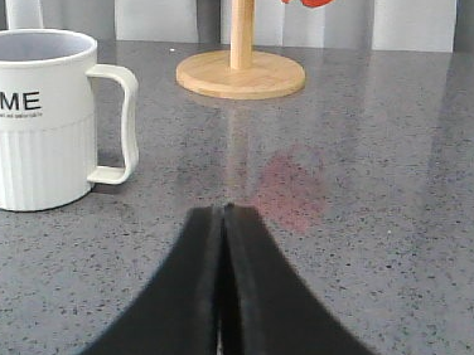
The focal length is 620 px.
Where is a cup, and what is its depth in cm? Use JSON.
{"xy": [27, 78], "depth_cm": 34.7}
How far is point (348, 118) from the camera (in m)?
0.539
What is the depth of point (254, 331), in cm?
7.3
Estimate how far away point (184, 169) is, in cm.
44.1
